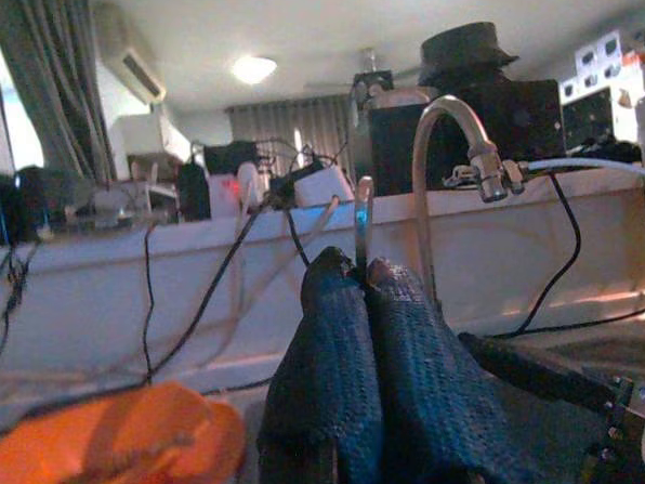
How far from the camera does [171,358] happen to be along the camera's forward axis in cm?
57.8

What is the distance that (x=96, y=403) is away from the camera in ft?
1.492

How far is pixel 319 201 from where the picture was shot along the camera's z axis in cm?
55.9

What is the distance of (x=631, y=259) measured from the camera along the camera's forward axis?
66.7cm

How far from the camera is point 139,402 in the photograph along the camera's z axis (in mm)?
460

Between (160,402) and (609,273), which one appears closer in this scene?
(160,402)

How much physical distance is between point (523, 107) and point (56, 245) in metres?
0.693

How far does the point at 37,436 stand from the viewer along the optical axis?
407 millimetres

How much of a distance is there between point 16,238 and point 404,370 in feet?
2.227

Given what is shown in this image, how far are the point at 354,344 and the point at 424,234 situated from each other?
51.5 centimetres

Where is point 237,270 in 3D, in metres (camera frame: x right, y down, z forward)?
(-0.112, 0.038, 0.575)

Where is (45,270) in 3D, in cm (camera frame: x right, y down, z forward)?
(-34.6, 3.5, 54.2)

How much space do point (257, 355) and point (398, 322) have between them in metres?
0.560

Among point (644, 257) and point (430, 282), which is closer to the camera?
point (430, 282)

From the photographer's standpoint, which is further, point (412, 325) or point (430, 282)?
point (430, 282)

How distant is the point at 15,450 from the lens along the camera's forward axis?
385 millimetres

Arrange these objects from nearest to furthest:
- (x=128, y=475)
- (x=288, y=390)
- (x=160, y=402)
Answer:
1. (x=288, y=390)
2. (x=128, y=475)
3. (x=160, y=402)

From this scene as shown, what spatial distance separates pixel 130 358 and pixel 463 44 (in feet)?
2.327

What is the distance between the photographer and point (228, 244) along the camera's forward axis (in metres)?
0.562

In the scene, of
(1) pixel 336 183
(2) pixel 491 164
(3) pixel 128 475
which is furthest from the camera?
(1) pixel 336 183

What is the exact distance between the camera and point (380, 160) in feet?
2.211

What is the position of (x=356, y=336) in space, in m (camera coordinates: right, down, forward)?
(0.005, 0.014, 0.066)

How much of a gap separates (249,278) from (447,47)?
0.523m
